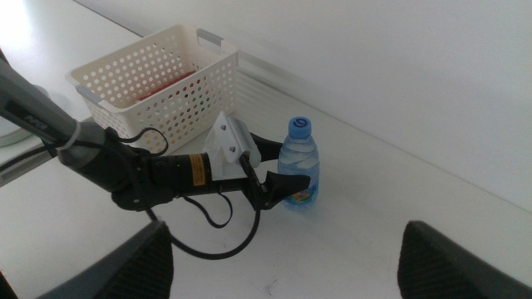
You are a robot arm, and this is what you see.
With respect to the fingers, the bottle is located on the right.
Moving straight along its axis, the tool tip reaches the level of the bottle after 38 cm.
